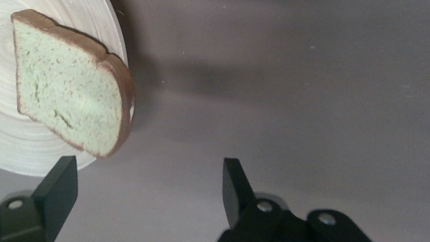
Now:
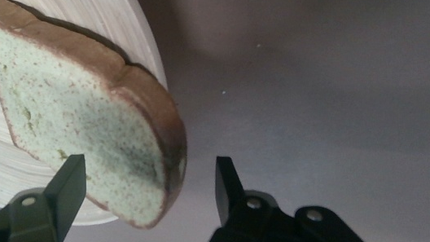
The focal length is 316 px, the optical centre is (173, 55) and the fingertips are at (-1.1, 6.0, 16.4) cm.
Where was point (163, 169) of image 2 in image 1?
[121, 109]
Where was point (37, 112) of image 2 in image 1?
[45, 82]
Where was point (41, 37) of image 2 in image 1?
[60, 33]
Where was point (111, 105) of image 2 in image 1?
[96, 72]
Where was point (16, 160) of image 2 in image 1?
[13, 128]
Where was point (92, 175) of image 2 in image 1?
[76, 123]
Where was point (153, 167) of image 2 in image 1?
[115, 109]
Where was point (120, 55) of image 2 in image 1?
[104, 47]
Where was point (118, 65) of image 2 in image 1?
[102, 51]
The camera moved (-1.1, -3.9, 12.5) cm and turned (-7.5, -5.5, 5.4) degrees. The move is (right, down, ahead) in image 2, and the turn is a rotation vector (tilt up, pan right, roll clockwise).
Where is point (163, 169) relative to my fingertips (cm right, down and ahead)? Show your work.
Match in image 1: (121, 109)
Lens distortion: small
Corrected for the turn = (121, 109) rotated by (7.5, 5.5, -5.4) degrees = (156, 70)
Shift in y = 70 - 169 = -99 px
Pixels from centre = 70 - 55 = 15 px
Depth = (focal length * move down - pixels from centre * move ahead) / shift = (316 * (-3.9) - 15 * 12.5) / (-99) = (-1232.4 - 187.5) / (-99) = -1419.9 / (-99) = 14.3 cm
Right of the camera = (x - centre x) * depth / focal length = (163 - 173) * 14.3 / 316 = -0.5 cm
Down from the camera = (y - centre y) * depth / focal length = (169 - 55) * 14.3 / 316 = 5.2 cm
Offset = (right, down, depth) - fingertips = (-0.5, 5.2, 14.3) - (-1.1, 6.0, 16.4) = (0.6, -0.8, -2.1) cm
Between the fingers? maybe
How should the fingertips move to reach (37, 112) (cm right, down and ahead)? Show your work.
Match in image 1: (45, 82)
Lens distortion: small
Corrected for the turn = (45, 82) rotated by (7.5, 5.5, -5.4) degrees = (81, 50)
Shift in y = 50 - 112 = -62 px
Pixels from centre = 50 - 55 = -5 px
Depth = (focal length * move down - pixels from centre * move ahead) / shift = (316 * (-3.9) - (-5) * 12.5) / (-62) = (-1232.4 - (-62.5)) / (-62) = -1169.9 / (-62) = 18.9 cm
Right of the camera = (x - centre x) * depth / focal length = (37 - 173) * 18.9 / 316 = -8.1 cm
Down from the camera = (y - centre y) * depth / focal length = (112 - 55) * 18.9 / 316 = 3.4 cm
Offset = (right, down, depth) - fingertips = (-8.1, 3.4, 18.9) - (-1.1, 6.0, 16.4) = (-7.0, -2.6, 2.5) cm
Between the fingers? no
